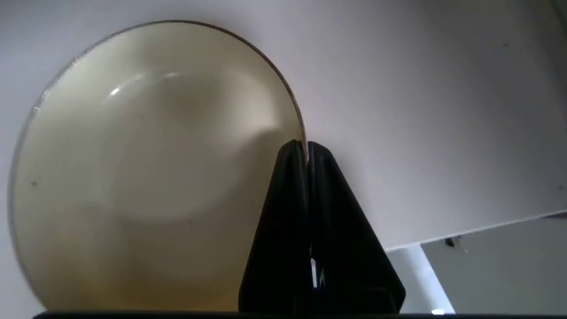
What's the depth of point (500, 219) in this frame? Round it.

Approx. 12 cm.

Estimate depth: point (362, 122). Round it.

Approx. 14 cm.

What's the range from the camera to point (320, 113)? Round it.

Approx. 14 cm.

what depth is point (498, 55) at
Round it.

Approx. 14 cm.

is point (36, 23) behind point (408, 72) depth-wise

Yes.

